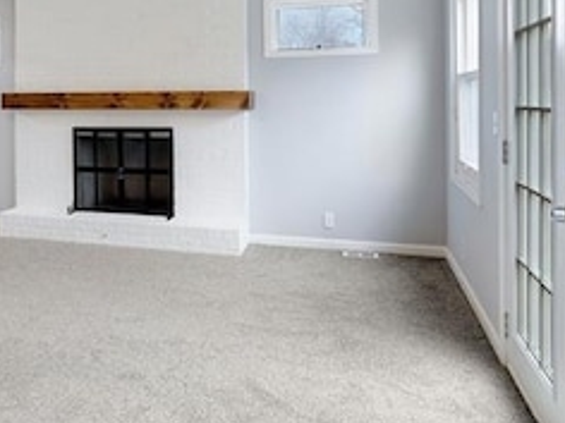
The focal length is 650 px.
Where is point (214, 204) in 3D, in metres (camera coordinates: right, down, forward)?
(-0.61, -0.08, 5.62)

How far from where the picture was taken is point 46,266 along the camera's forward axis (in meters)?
4.71

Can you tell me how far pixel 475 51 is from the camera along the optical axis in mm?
4510

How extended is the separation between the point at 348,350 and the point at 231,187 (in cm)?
233

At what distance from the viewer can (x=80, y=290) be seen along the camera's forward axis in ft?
13.8

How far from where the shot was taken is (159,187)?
5752 mm

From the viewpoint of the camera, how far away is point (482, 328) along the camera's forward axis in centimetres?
397

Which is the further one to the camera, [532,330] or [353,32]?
[353,32]

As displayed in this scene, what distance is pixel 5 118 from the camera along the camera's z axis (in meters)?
5.92

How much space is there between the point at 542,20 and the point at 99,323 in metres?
2.57

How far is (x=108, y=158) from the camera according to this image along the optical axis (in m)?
5.76

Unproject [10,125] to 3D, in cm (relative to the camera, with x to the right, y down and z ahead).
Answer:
(-267, -82, 592)

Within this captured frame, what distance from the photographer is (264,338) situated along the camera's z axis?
3614 millimetres

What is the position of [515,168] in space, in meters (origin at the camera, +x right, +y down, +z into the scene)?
(0.95, -0.22, 3.17)

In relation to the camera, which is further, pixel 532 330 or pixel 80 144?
pixel 80 144

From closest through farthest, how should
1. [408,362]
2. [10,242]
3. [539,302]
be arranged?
[539,302] < [408,362] < [10,242]

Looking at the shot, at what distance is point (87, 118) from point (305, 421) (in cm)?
383

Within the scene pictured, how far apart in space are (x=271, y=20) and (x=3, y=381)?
3742mm

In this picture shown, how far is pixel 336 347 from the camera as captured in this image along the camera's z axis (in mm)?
3569

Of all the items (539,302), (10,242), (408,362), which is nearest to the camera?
(539,302)

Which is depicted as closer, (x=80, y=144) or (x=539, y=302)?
(x=539, y=302)

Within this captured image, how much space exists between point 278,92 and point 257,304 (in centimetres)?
209

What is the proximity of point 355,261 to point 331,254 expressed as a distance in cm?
25
